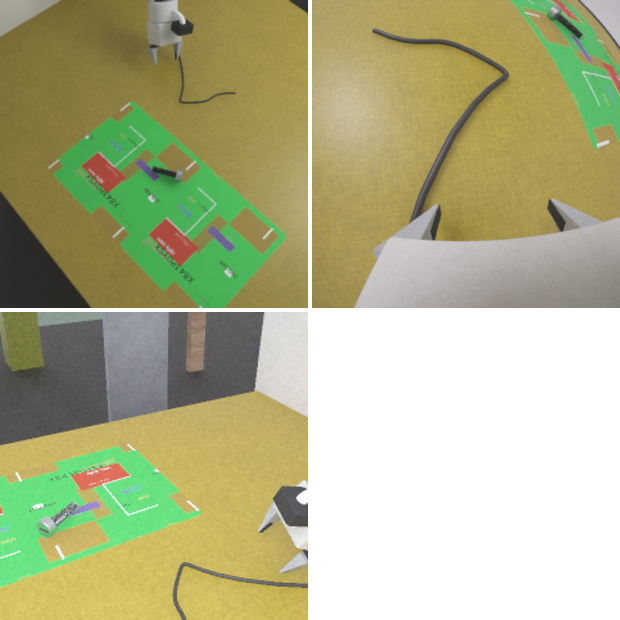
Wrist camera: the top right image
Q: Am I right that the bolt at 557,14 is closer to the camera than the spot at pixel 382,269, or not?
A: no
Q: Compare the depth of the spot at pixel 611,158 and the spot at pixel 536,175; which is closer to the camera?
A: spot at pixel 536,175
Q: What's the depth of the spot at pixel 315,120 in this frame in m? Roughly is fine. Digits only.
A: 0.10
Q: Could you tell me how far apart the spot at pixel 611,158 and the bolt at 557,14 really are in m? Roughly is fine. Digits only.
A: 0.25
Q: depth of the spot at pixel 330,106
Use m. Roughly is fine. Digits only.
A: 0.11
